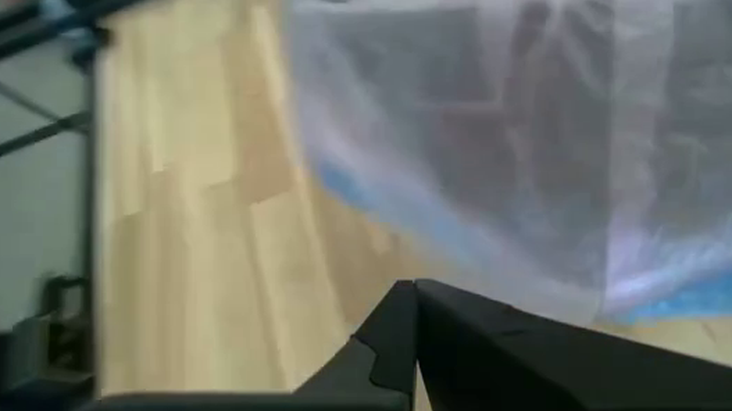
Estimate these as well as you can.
Which would the camera see as farther away: the spot at 217,71 or the spot at 645,321? The spot at 217,71
Which would the camera see as farther away: the spot at 190,165 or the spot at 388,263? The spot at 190,165
Which would the camera see as farther away: the spot at 154,46 or the spot at 268,378? The spot at 154,46
Roughly how far is the spot at 190,165 from the spot at 154,46 in the actual scene? Roughly 19.1 centimeters
camera to the spot at 270,296 distance pls Roughly 33.6 centimeters
Please determine how far apart the spot at 388,263 and the spot at 270,296 are. Roughly 9.3 centimeters
